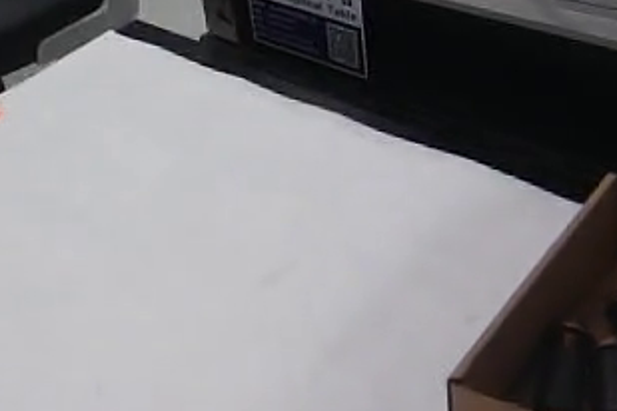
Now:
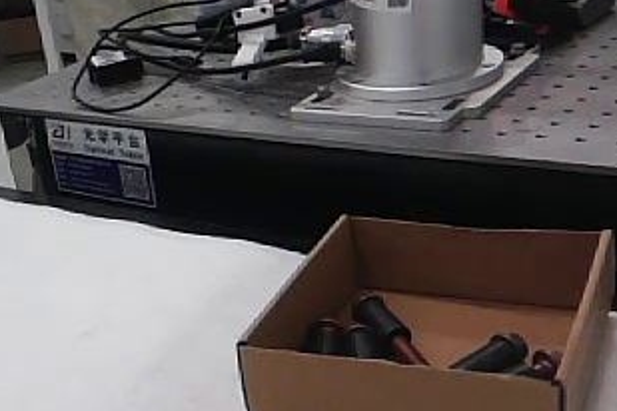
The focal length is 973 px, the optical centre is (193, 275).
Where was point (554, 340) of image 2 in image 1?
out of view
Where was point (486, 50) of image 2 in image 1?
out of view
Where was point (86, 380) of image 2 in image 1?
[262, 352]
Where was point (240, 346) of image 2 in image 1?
[452, 383]
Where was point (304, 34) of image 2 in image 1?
out of view
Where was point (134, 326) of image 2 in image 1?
[324, 277]
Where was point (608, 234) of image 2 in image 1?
out of view
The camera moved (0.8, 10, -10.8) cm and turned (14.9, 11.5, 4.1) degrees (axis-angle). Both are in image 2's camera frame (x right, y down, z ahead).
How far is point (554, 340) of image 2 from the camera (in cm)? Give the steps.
Match in image 1: out of view, so can't triangulate
Depth ≈ 52.0 cm
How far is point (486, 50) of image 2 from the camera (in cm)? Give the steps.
Match in image 1: out of view, so can't triangulate
Depth ≈ 75.3 cm
